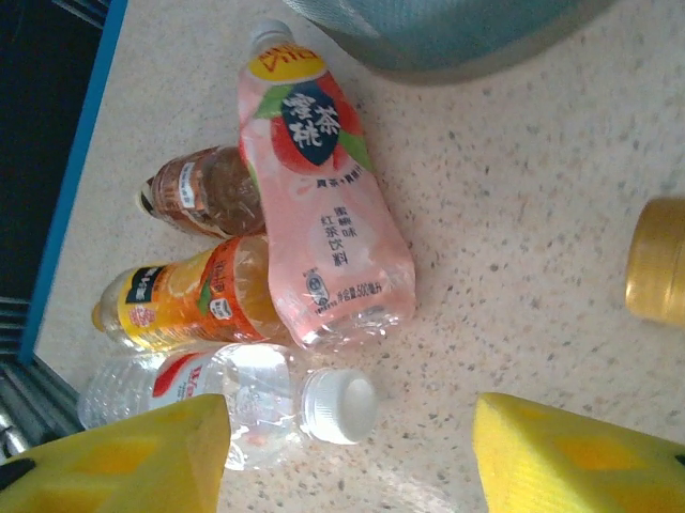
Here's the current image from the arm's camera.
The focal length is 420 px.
Checking: how far is the brown bottle from my camera right now in inches? Leave out the unit.
9.6
How far does point x=191, y=306 lie from the point of view of this shot in inches? Leave out the unit.
9.1
Ranking point x=463, y=27 and the orange bottle by distance from the camera, which comes out farther?
orange bottle
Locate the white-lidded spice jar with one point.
white-lidded spice jar not visible
